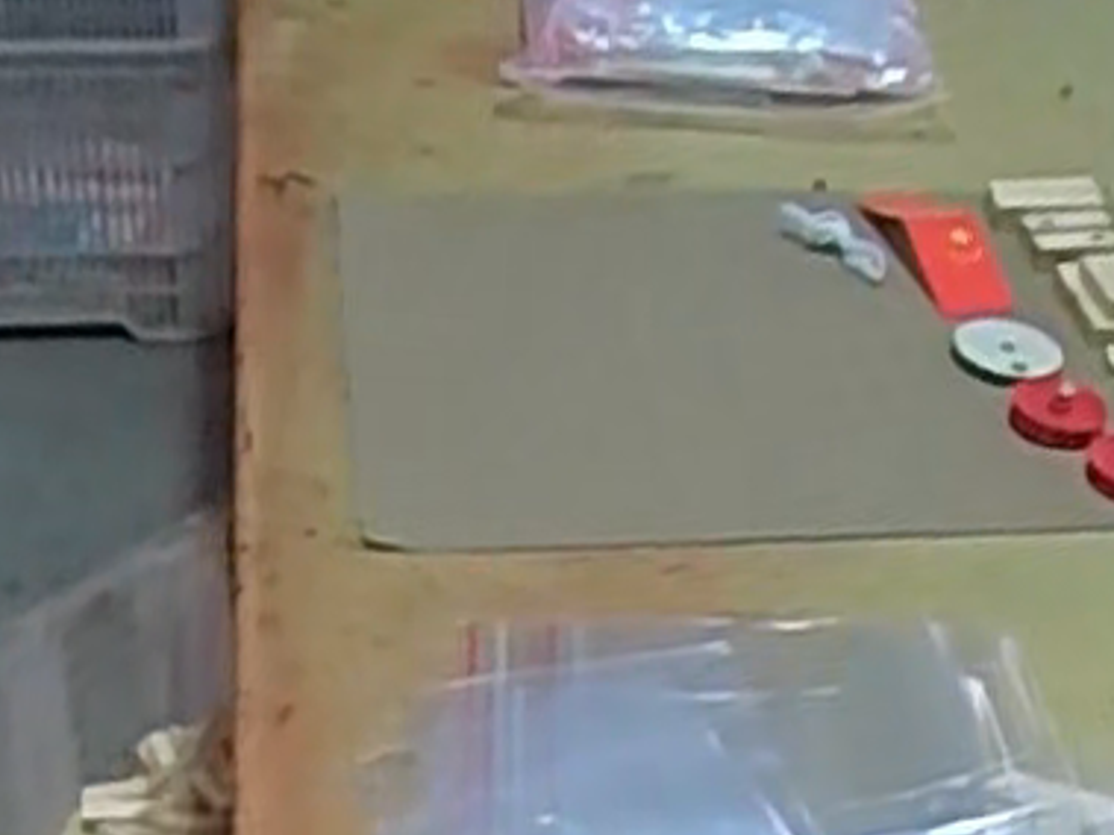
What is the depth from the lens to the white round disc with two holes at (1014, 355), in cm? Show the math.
Edges: (949, 349), (1064, 349)
Actual size across the line of sight ≈ 3.7 cm
Size in the image = 1064 − 949 = 115 px
Focal length ≈ 2000 px
Distance = focal length × actual size ÷ size in the image = 2000 × 3.7 ÷ 115 = 64.3 cm
